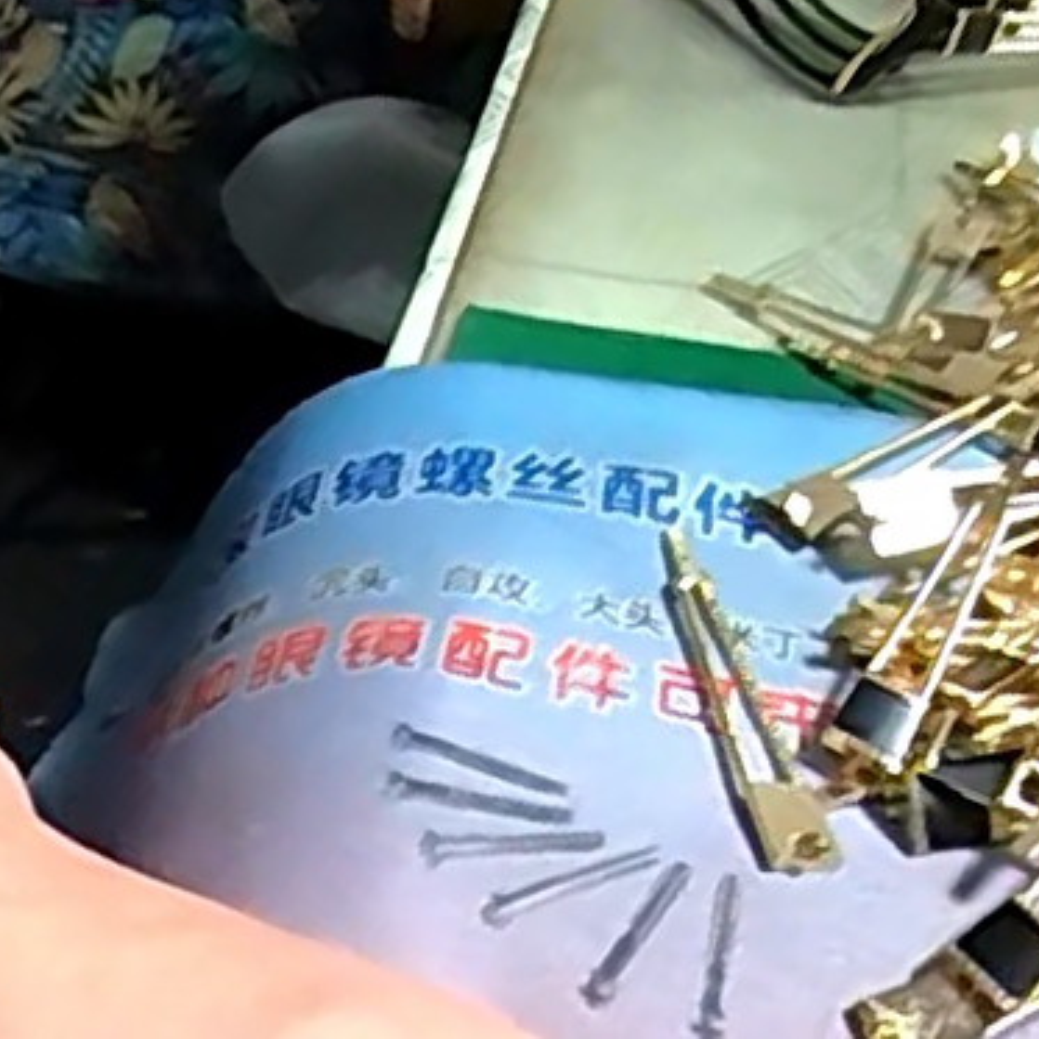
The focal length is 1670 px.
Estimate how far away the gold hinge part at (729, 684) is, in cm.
25.1
